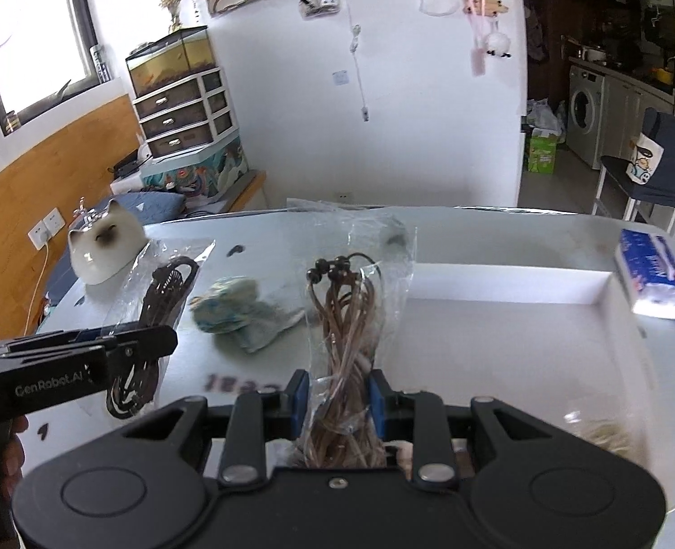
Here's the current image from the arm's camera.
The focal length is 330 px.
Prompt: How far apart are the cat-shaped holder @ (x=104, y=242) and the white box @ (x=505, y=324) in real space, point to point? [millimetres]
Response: 664mm.

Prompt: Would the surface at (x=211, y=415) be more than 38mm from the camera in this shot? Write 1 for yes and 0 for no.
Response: 1

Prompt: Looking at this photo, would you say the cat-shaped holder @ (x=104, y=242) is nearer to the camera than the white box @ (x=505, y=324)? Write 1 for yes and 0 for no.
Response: 0

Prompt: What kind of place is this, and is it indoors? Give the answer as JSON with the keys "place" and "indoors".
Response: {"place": "home", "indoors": true}

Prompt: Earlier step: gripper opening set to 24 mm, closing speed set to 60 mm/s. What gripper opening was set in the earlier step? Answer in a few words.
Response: 24 mm

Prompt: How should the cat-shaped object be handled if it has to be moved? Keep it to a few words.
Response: Gently, supporting its base

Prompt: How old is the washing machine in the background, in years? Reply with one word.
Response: Unknown

